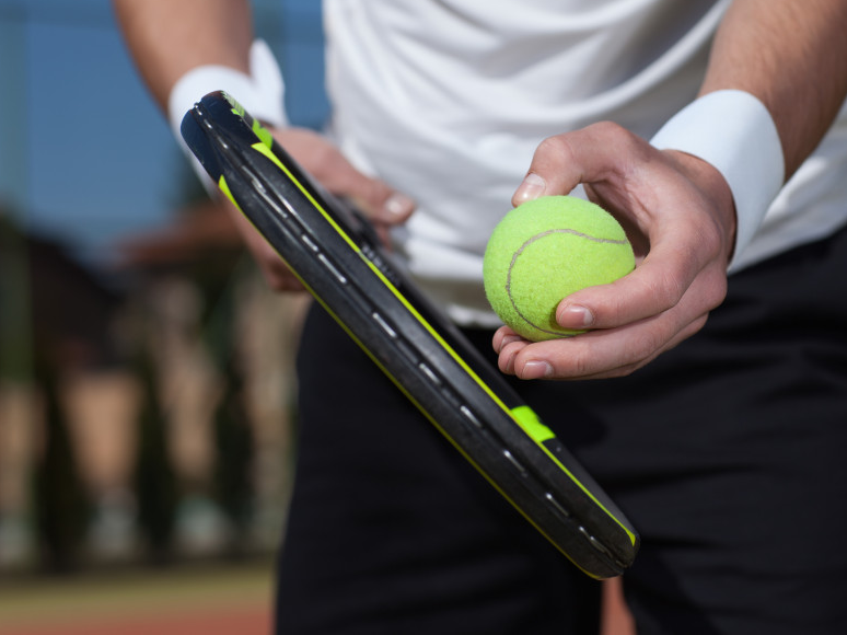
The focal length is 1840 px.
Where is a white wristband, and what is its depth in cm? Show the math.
Position in the image: (732, 151)
Edges: (700, 96), (766, 211)
Apparent size = √((766 - 700)² + (211 - 96)²) = 133 px
Real size ≈ 5.9 cm
Depth = focal length × real size / apparent size = 1840 × 5.9 / 133 = 81.6 cm
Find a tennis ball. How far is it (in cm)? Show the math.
Position in the image: (550, 261)
Edges: (492, 307), (611, 215)
Apparent size = √((611 - 492)² + (307 - 215)²) = 150 px
Real size ≈ 6.8 cm
Depth = focal length × real size / apparent size = 1840 × 6.8 / 150 = 83.4 cm
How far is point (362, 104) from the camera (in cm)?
106.2
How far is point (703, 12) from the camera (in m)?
1.02
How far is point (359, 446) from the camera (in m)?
1.02
